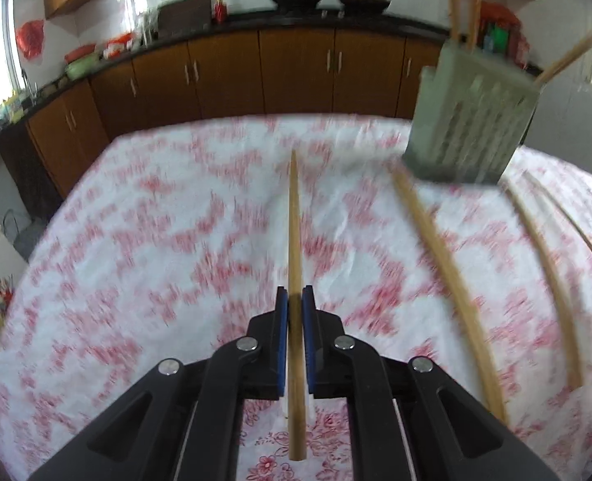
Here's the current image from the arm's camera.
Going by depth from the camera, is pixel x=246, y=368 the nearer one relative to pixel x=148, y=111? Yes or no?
Yes.
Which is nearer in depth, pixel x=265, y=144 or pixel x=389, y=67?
Pixel x=265, y=144.
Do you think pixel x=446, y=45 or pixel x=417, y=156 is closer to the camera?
Pixel x=446, y=45.
